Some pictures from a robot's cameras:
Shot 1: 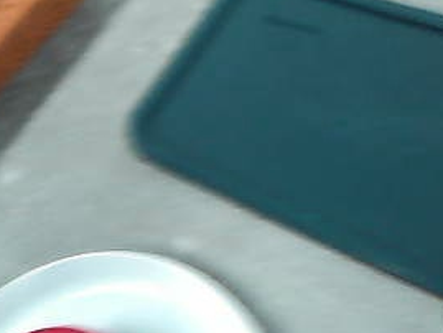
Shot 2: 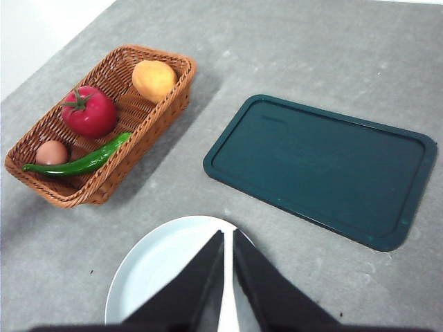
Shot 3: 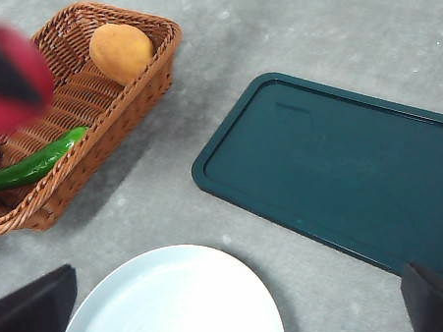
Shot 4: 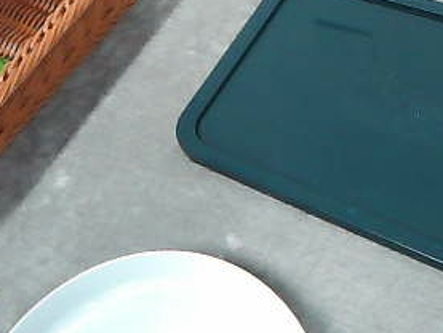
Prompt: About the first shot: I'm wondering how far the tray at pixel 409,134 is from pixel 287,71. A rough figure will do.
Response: 83 millimetres.

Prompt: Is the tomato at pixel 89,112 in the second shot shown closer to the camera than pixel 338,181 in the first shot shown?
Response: Nope.

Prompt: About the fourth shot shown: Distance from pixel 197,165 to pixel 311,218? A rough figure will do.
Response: 81 millimetres.

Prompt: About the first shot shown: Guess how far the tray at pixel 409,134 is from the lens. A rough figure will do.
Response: 409 millimetres.

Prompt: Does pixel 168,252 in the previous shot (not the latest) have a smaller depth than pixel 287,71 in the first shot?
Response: Yep.

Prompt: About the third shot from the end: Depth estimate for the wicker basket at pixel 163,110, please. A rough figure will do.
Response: 454 millimetres.

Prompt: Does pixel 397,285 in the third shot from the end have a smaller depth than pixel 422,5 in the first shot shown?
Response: Yep.

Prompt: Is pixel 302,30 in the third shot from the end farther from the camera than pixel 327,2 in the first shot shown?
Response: Yep.

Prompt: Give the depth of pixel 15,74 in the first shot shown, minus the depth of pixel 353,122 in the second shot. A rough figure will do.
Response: 71 millimetres.

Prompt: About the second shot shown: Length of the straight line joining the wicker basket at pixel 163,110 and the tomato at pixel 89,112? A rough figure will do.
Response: 128 millimetres.

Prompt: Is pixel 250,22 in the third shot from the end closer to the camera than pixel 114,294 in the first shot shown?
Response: Nope.

